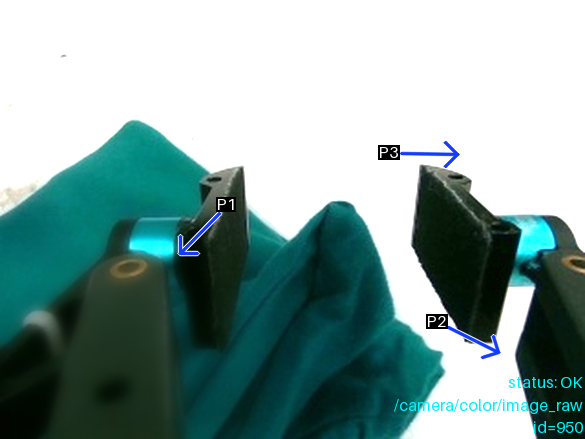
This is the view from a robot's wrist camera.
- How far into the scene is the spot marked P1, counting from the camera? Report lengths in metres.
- 0.080 meters.
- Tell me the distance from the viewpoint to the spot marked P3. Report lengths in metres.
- 0.203 meters.
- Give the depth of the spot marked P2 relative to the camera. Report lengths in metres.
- 0.154 meters.
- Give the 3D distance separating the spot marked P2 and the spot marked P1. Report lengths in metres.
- 0.135 meters.
